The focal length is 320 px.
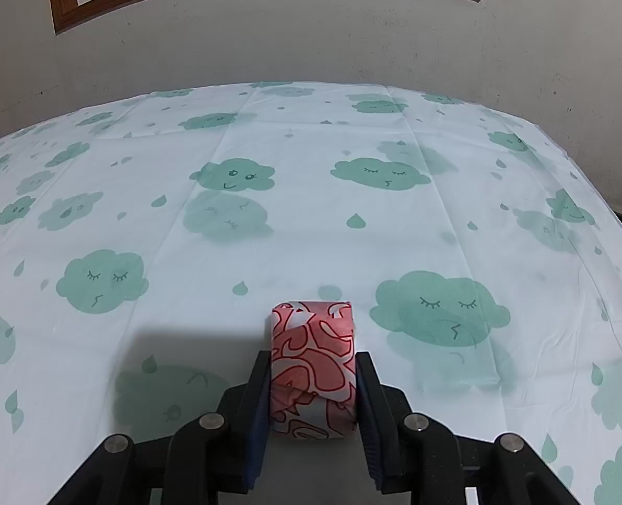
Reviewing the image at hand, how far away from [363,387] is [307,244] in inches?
3.90

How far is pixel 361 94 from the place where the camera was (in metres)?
0.369

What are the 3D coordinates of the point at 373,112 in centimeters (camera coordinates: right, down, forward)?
(6.8, -15.5, 32.5)

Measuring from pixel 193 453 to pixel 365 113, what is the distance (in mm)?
336

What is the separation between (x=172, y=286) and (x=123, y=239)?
0.061 m

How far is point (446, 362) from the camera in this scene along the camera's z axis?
0.420 feet

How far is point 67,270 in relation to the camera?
163 mm

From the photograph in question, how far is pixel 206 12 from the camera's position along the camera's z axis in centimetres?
79.6

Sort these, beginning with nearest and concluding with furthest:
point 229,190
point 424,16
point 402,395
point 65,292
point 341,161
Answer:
1. point 402,395
2. point 65,292
3. point 229,190
4. point 341,161
5. point 424,16

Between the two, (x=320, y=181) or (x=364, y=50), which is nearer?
(x=320, y=181)

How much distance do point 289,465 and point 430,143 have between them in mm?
281

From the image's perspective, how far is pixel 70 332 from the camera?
0.132 metres

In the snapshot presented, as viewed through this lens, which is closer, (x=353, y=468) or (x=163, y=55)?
(x=353, y=468)

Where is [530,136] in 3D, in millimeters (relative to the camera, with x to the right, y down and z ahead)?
(284, -157, 329)

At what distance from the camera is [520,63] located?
813mm

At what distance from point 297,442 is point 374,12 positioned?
3.587 ft

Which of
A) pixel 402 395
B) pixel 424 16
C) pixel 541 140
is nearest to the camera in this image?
pixel 402 395

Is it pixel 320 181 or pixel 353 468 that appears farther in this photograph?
pixel 320 181

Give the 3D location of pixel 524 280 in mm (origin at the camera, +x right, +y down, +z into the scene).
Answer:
(128, 14, 162)

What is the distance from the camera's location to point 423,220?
195mm

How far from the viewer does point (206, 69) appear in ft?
3.079

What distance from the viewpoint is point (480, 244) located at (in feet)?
0.595

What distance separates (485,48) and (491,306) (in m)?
1.099
